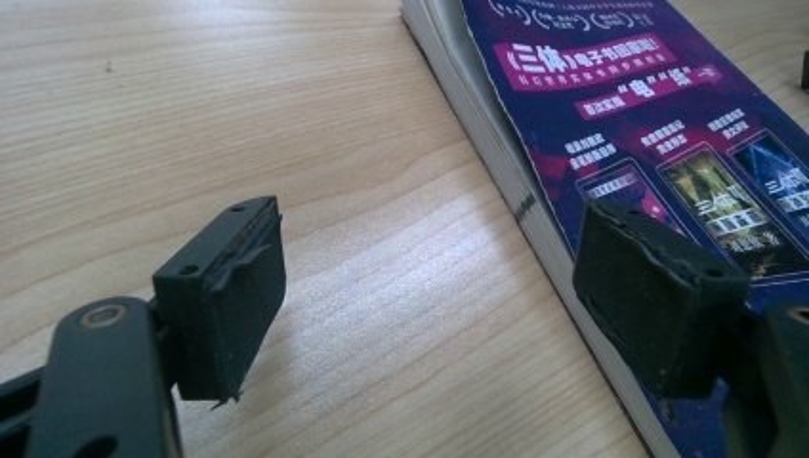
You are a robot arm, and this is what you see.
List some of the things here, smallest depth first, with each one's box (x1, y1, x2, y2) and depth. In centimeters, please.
- small black object: [0, 197, 286, 458], 6.6 cm
- small black object: [574, 200, 809, 456], 8.2 cm
- purple book: [462, 0, 809, 456], 19.4 cm

